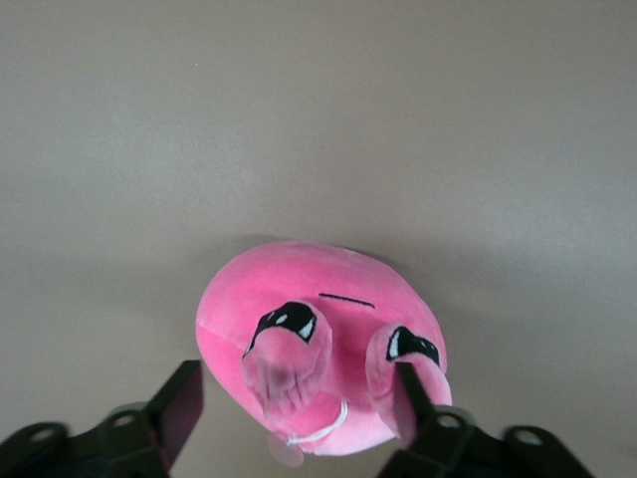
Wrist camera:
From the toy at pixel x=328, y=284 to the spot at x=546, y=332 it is 10.2 inches.
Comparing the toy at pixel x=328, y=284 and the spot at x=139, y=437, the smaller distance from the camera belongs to the spot at x=139, y=437.
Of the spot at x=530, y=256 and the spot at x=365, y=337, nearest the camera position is the spot at x=365, y=337.
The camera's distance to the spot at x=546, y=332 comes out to 14.6 inches.
